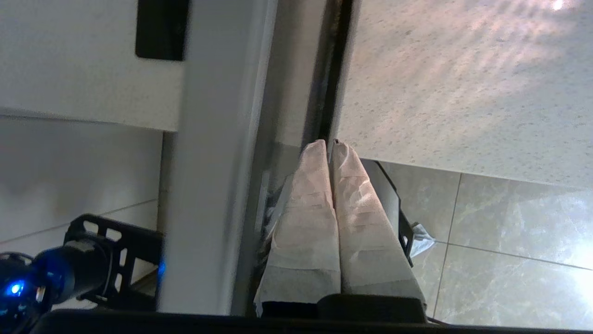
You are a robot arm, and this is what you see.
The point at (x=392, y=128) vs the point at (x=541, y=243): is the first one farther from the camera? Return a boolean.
False

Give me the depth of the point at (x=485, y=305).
1139 millimetres.

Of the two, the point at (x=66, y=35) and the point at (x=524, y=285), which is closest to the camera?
The point at (x=66, y=35).

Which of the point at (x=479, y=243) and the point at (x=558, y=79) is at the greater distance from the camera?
The point at (x=479, y=243).

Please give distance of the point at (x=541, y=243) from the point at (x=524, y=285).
175 millimetres.

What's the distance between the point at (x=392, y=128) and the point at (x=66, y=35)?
525 millimetres.

